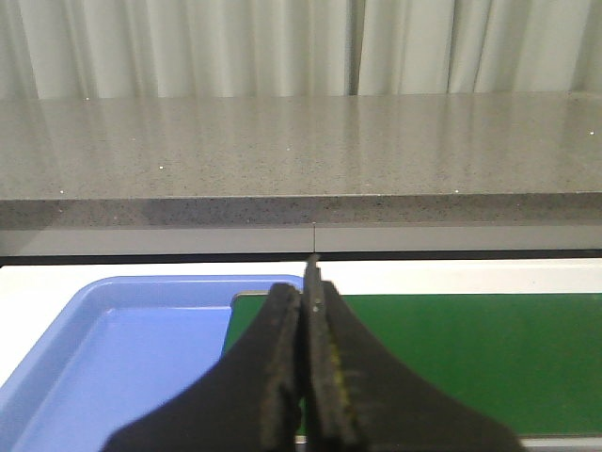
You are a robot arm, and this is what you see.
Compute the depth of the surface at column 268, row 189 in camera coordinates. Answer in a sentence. That's 60.4cm.
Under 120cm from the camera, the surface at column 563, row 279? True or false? true
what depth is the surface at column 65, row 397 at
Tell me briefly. Looks like 41.0cm.
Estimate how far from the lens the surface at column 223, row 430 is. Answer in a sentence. I'd say 6.2cm.
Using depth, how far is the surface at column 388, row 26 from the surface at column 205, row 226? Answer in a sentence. My estimate is 78.1cm.
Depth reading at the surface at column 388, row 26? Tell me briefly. Roughly 113.2cm.
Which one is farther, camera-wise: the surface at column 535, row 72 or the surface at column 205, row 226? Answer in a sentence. It's the surface at column 535, row 72.
